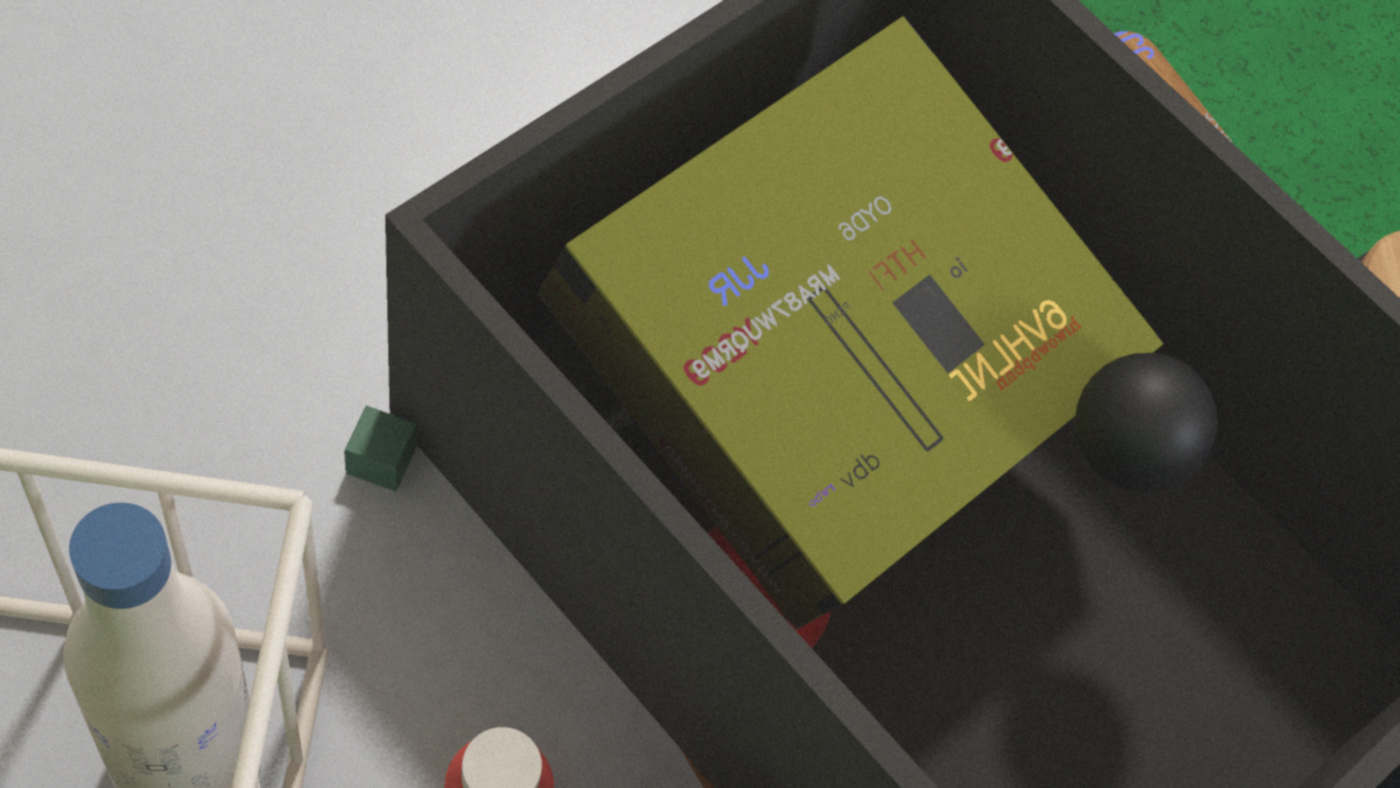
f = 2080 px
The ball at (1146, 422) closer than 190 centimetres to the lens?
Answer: yes
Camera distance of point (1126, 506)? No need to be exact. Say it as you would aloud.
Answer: ninety-seven centimetres
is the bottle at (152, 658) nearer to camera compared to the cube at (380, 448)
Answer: yes
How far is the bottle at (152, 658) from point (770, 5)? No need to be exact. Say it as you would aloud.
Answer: thirty-seven centimetres
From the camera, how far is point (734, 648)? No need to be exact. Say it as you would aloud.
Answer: seventy-seven centimetres
